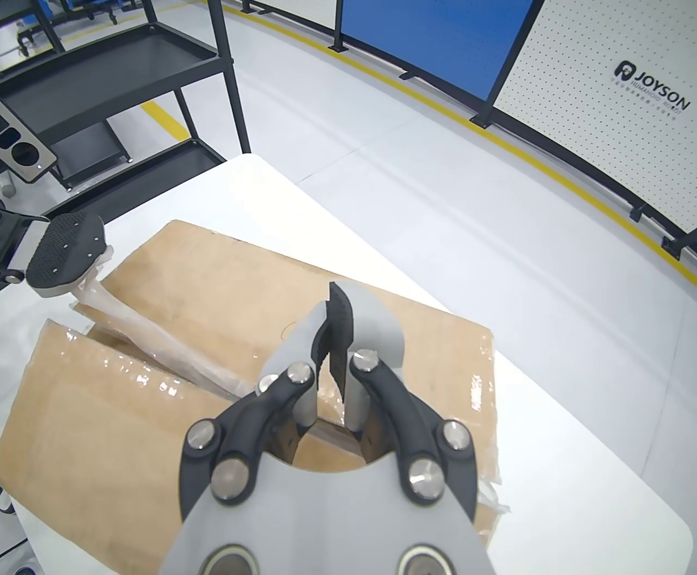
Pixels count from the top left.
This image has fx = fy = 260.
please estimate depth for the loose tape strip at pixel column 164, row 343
~19.3 centimeters
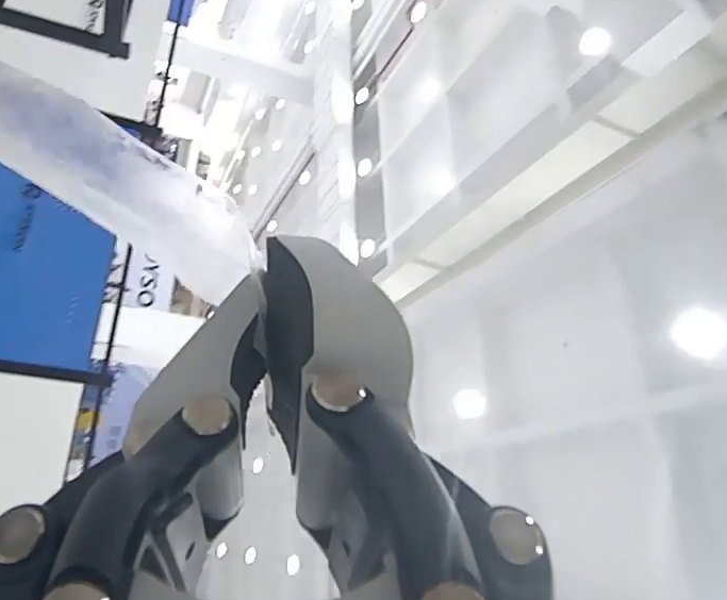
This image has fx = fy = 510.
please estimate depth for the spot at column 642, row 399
~395.3 centimeters
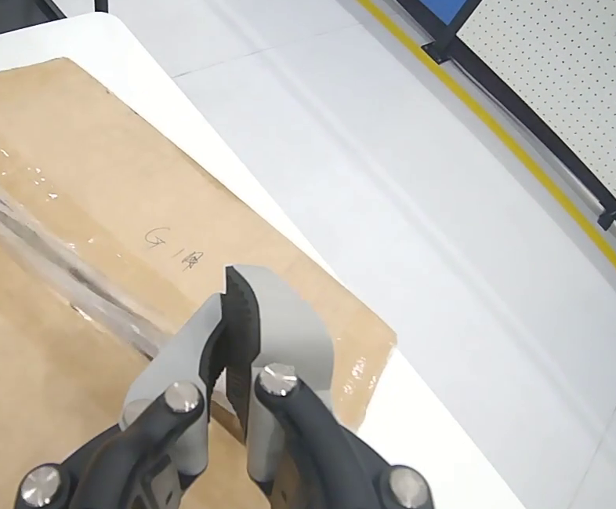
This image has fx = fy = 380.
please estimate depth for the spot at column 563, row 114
~177.9 centimeters
